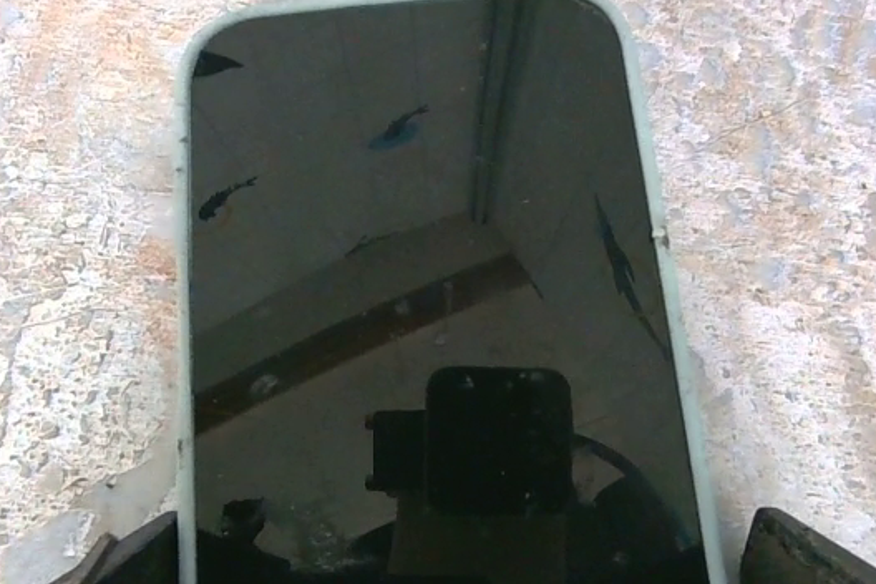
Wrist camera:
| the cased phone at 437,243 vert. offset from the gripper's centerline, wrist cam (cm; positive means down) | -4 |
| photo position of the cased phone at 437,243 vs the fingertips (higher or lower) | higher |
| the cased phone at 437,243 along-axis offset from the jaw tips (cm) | 2 |
